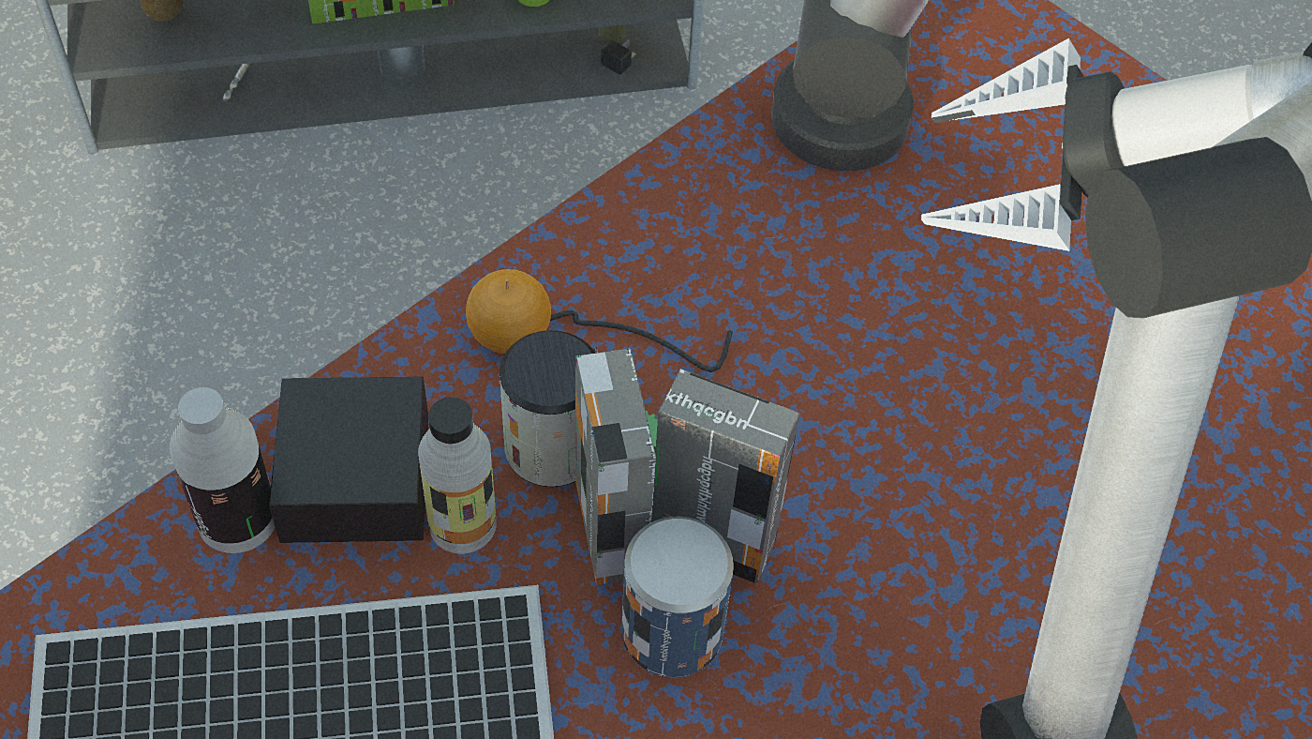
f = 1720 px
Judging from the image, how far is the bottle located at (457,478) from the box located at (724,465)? About 0.6 feet, straight-line.
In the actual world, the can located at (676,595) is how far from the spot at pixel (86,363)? Roughly 4.3 feet.
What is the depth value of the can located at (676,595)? Roughly 3.8 feet.
